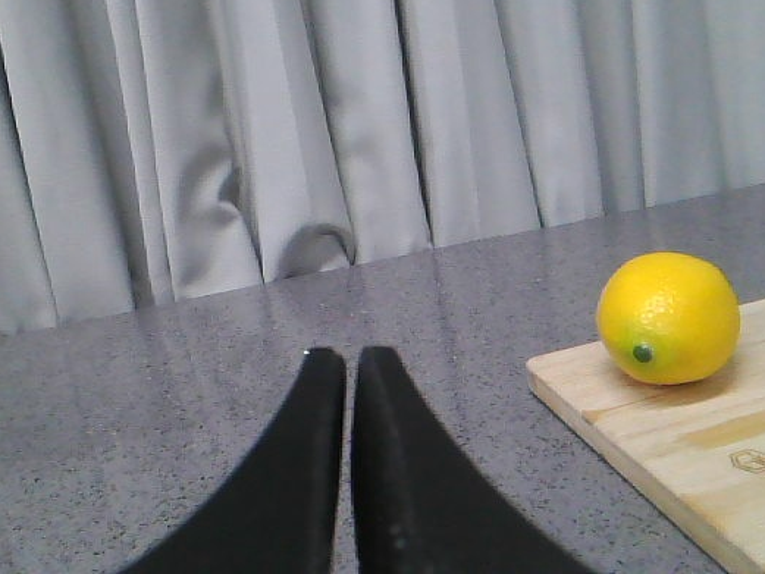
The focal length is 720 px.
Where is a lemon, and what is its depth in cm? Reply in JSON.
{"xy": [668, 306], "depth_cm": 34.8}
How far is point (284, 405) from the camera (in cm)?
9.2
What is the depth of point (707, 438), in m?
0.323
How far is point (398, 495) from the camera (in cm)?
7.4
